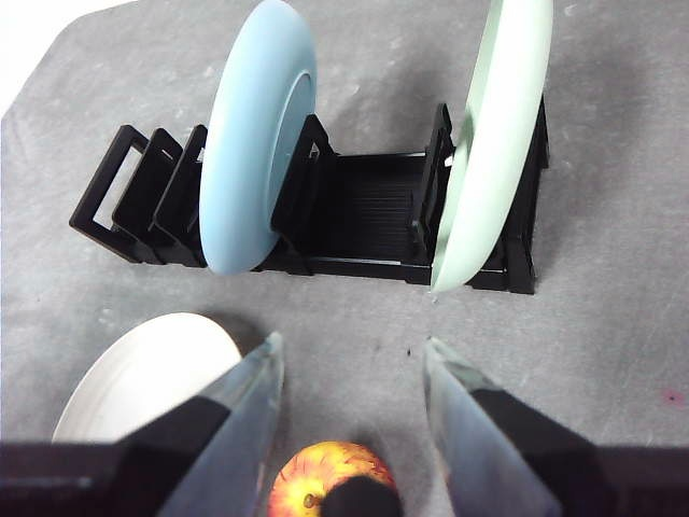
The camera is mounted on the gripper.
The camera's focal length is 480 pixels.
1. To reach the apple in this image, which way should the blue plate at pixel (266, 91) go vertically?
Down
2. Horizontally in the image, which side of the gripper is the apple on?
Left
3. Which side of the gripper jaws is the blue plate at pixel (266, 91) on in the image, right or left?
Left
